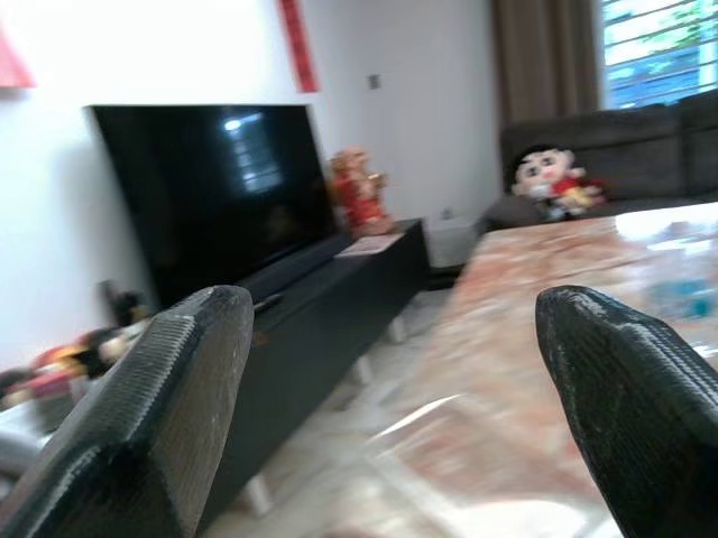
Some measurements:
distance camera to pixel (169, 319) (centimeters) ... 7.5
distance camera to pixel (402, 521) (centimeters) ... 32.4
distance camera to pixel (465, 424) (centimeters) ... 41.3
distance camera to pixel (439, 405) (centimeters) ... 44.7
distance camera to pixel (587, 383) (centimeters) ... 7.9
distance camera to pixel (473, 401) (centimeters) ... 44.9
